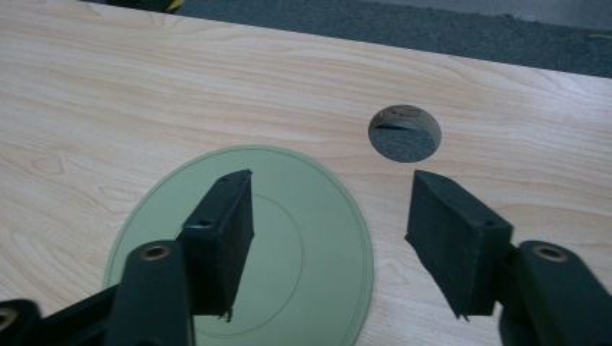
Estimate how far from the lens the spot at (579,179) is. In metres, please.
0.191
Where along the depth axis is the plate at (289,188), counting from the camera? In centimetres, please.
20.9
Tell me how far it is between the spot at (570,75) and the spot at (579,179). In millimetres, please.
89
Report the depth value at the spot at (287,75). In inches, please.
10.2
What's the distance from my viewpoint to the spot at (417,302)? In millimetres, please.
168
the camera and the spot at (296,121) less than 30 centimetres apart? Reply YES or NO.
YES
